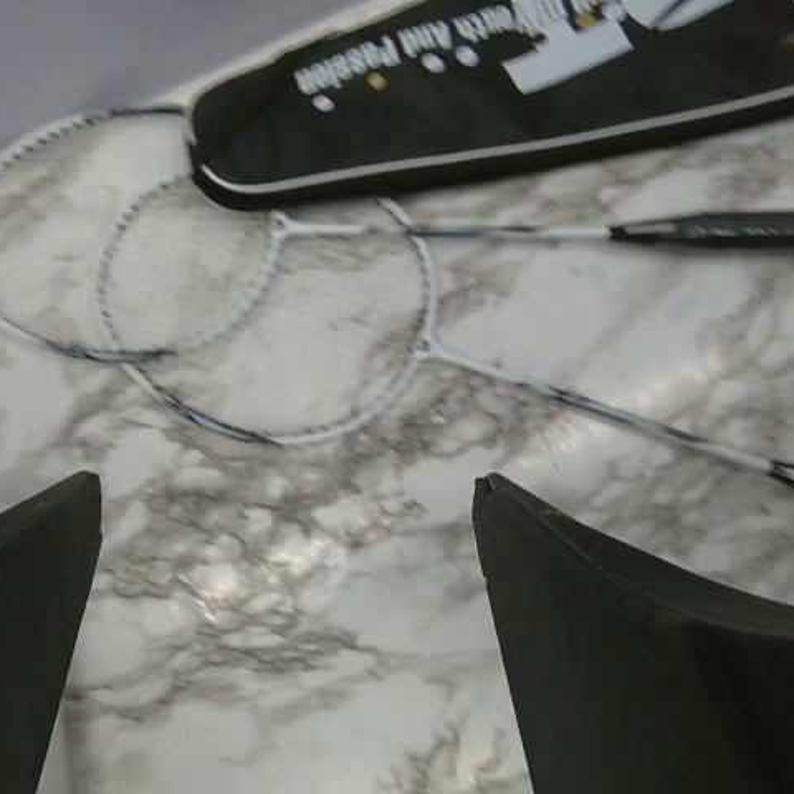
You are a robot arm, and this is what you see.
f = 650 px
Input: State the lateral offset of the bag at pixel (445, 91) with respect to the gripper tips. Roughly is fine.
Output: 4 inches right
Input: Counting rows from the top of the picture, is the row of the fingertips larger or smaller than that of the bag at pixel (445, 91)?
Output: larger
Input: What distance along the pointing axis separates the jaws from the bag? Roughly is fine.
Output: 14 inches
